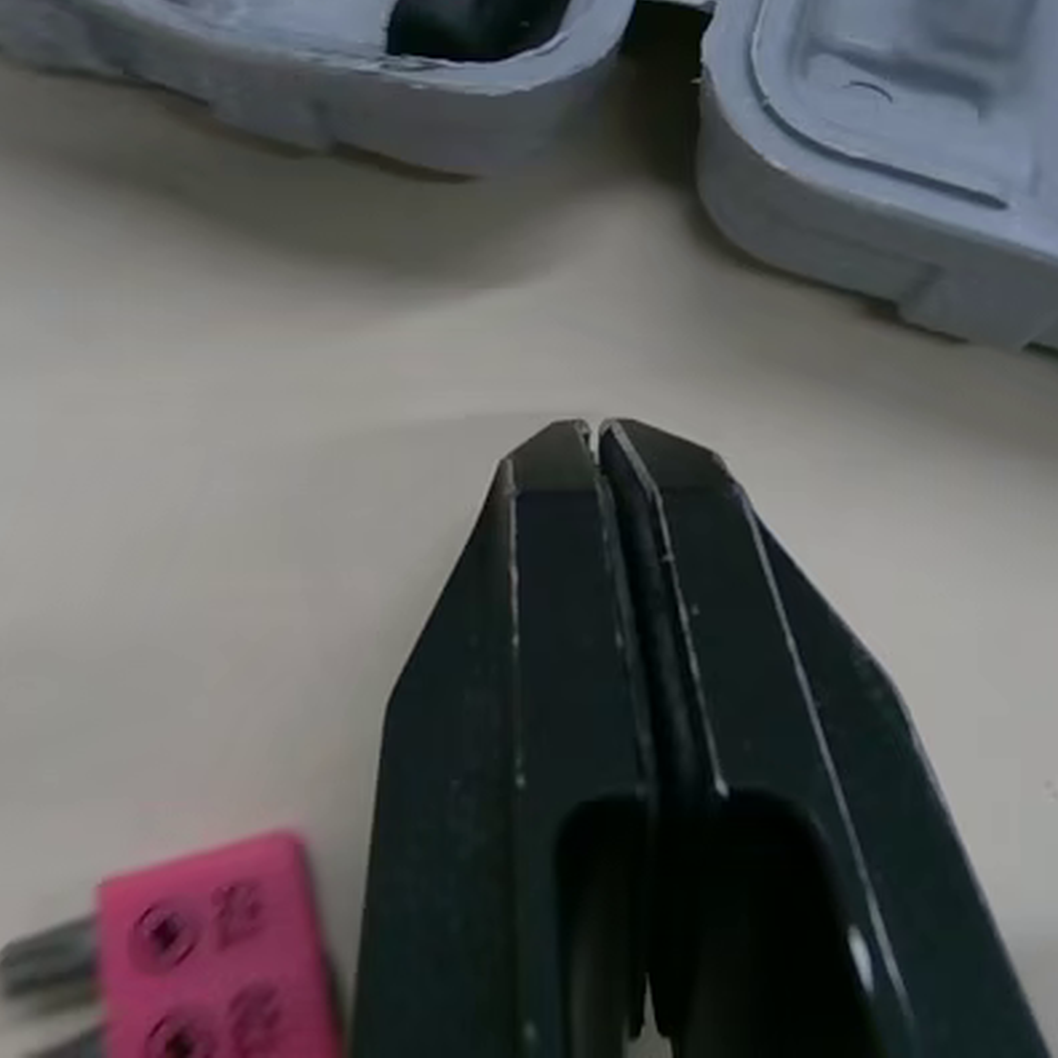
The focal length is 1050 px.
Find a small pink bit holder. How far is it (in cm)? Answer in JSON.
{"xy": [217, 952], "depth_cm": 8.1}
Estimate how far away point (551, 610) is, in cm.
6.3
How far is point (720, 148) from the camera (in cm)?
10.4
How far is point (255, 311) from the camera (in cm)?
10.7
